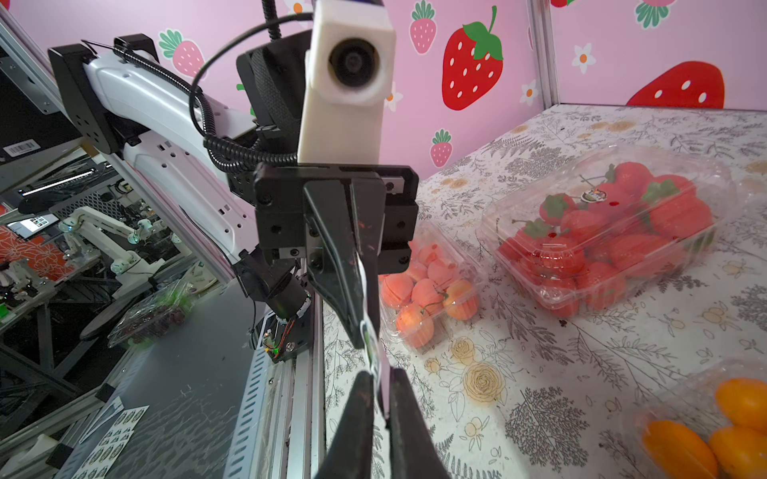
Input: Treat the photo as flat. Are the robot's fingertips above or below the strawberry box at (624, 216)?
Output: The robot's fingertips appear below the strawberry box at (624, 216) in the photo.
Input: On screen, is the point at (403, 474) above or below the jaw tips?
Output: The point at (403, 474) appears below the jaw tips in the 2D image.
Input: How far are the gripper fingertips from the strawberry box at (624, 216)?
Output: It measures 309 mm.
